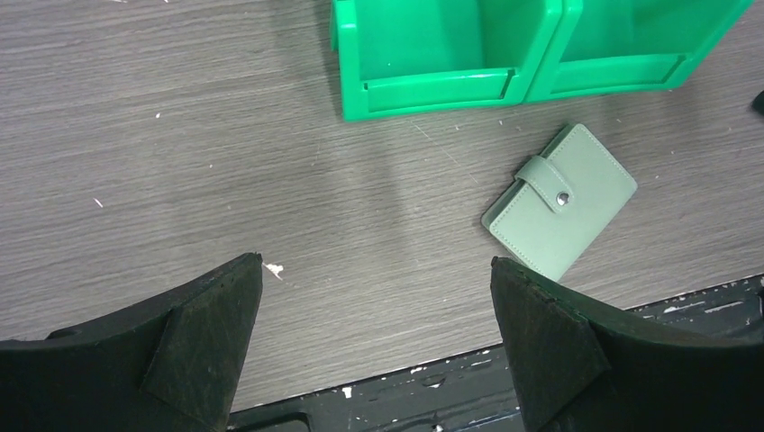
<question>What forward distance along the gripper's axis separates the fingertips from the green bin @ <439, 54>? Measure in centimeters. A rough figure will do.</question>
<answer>18 centimeters.</answer>
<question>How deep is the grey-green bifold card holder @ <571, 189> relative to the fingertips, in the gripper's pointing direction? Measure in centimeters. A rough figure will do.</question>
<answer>12 centimeters or so.</answer>
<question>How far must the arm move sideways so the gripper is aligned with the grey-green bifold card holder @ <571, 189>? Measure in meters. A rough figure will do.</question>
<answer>0.14 meters right, more or less.</answer>
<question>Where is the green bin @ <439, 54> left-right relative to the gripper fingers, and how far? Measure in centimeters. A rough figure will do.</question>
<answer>Close to 4 centimeters right.</answer>
